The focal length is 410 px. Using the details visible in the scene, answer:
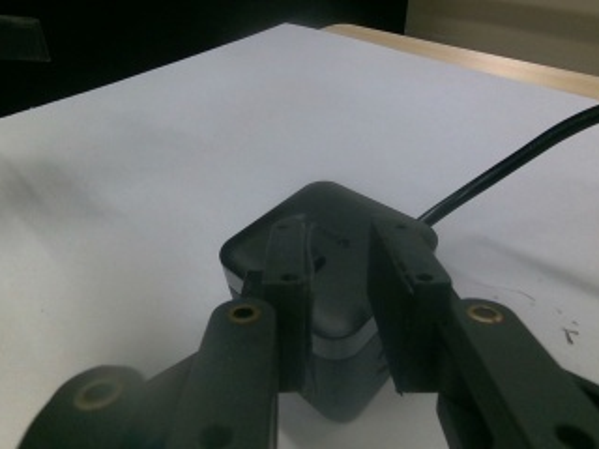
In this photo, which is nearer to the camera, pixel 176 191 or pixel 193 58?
pixel 176 191

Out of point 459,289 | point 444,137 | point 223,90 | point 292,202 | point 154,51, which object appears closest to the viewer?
point 292,202

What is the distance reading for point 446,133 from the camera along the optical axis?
301 mm

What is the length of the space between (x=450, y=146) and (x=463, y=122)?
38mm

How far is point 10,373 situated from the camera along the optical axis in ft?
0.590

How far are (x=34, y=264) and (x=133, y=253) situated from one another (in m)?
0.058

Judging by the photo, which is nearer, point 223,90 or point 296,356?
point 296,356

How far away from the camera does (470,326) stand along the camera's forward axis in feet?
0.216

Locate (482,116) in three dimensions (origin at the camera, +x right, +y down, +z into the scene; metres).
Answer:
(0.142, -0.084, 0.315)

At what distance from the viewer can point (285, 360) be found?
0.254 feet

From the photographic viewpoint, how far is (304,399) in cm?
15.7

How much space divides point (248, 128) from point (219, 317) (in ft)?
0.931

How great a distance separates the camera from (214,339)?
0.066 meters

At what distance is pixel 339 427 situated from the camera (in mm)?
149

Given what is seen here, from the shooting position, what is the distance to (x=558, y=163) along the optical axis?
0.848 feet

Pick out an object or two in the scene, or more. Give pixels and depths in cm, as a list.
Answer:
- cube [319, 212]: 15.3 cm

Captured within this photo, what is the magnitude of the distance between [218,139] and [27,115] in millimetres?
219

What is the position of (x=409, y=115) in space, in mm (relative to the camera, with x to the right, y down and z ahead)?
(89, -89, 328)
